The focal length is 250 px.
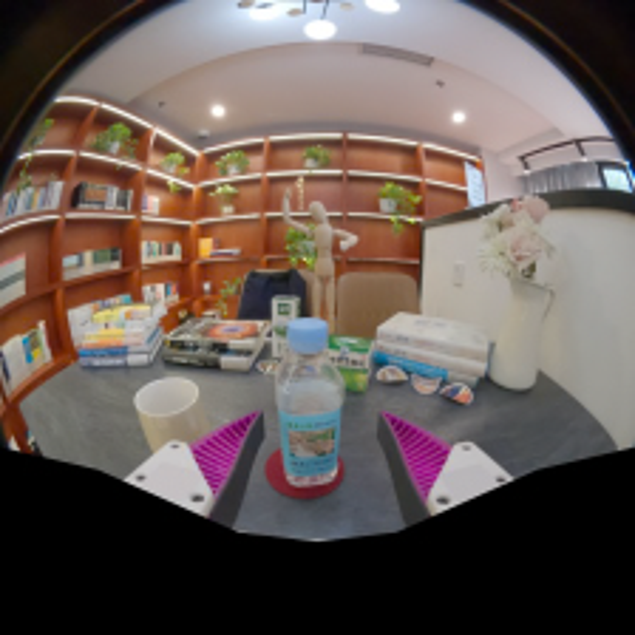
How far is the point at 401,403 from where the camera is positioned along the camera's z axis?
14.69 inches

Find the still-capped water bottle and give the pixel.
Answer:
(307, 415)

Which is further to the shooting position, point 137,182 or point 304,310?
point 137,182

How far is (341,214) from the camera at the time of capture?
2.333 meters

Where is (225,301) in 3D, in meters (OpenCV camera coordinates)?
(-0.995, -0.151, 2.503)

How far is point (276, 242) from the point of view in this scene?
8.118 ft

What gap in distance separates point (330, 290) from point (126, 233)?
203.5 centimetres

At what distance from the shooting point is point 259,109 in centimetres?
177.1

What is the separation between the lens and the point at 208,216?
2.356 metres

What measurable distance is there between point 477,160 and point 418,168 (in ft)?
3.276

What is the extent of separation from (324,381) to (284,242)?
2.450 m

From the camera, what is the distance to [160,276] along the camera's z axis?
6.767 feet

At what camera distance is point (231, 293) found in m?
2.441

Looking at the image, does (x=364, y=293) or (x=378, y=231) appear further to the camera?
(x=378, y=231)

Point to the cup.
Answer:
[168, 409]

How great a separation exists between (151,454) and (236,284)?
2410 millimetres

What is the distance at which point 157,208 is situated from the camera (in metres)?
1.810

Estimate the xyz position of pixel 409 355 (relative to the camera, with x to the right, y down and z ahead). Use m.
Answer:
(0.177, 0.078, 0.460)

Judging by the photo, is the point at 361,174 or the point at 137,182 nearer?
the point at 137,182
